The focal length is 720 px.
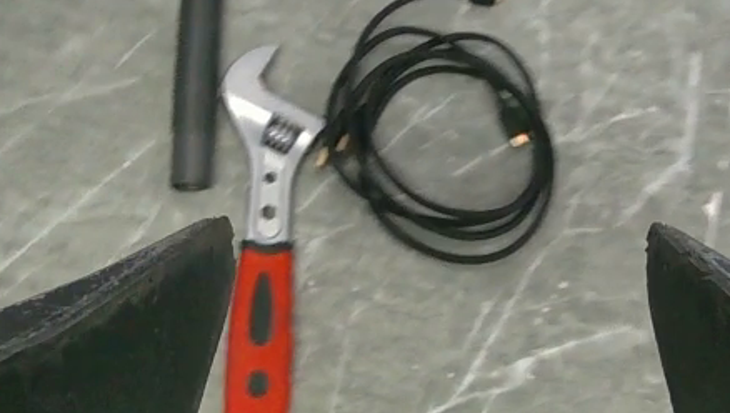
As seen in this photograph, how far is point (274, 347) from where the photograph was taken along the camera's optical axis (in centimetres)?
41.8

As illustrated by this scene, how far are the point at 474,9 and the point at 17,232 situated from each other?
1.036 ft

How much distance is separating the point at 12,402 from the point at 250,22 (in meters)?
0.411

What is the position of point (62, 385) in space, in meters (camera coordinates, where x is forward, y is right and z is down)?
(0.094, -0.036, 0.021)

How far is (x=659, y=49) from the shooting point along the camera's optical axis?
20.41 inches

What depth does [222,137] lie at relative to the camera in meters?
0.451

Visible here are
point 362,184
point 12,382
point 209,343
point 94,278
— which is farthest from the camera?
point 362,184

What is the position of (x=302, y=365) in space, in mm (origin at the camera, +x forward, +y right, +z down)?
(432, -34, 91)

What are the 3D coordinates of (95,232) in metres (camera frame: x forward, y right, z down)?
(0.431, -0.149, 0.013)

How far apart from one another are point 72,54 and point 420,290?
0.830 ft

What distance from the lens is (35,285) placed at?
0.421 m

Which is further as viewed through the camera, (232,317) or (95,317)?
(232,317)

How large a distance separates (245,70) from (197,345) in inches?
13.18

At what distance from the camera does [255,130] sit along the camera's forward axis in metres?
0.445

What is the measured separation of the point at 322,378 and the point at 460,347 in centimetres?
8.6

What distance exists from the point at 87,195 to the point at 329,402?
0.595 feet

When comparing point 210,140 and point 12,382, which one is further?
point 210,140

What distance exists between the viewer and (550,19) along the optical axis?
50.8 centimetres

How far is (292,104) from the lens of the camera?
1.519 ft

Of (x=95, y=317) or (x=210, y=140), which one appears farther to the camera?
(x=210, y=140)

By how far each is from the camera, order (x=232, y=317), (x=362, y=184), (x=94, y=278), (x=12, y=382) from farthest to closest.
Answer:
(x=362, y=184) > (x=232, y=317) > (x=94, y=278) > (x=12, y=382)

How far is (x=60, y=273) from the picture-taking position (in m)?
0.424

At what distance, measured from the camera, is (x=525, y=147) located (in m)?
0.483
